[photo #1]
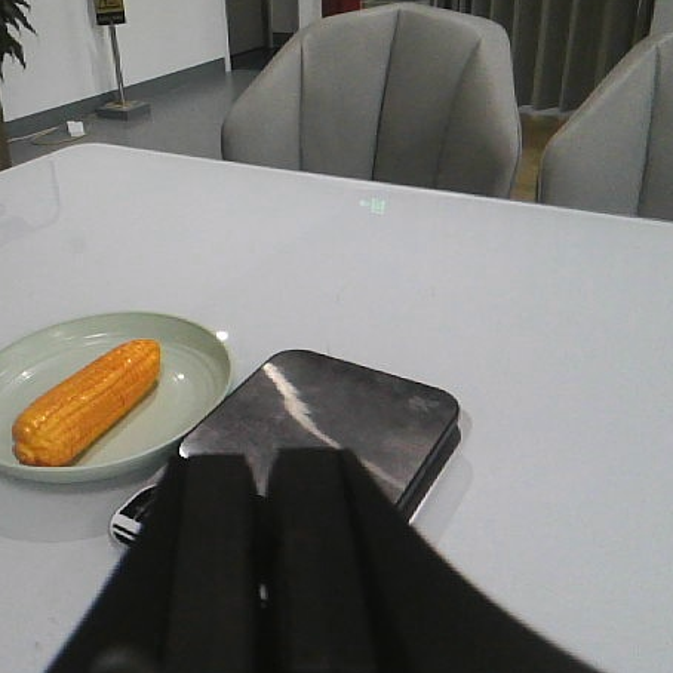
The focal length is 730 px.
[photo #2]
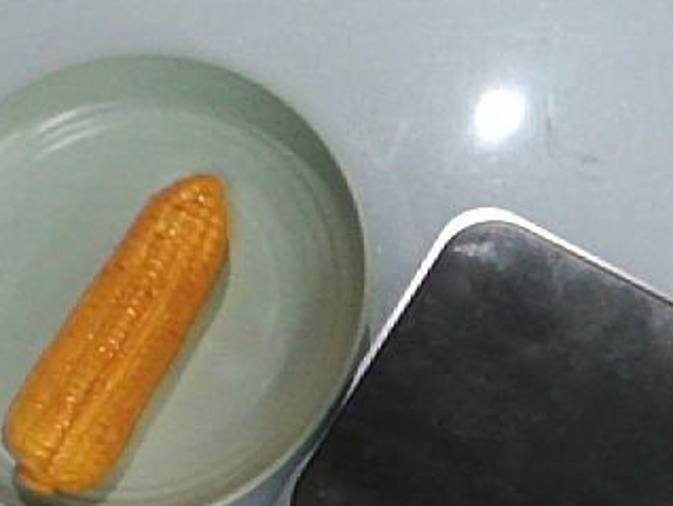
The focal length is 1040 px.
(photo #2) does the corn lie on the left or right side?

Left

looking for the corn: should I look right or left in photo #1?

Left

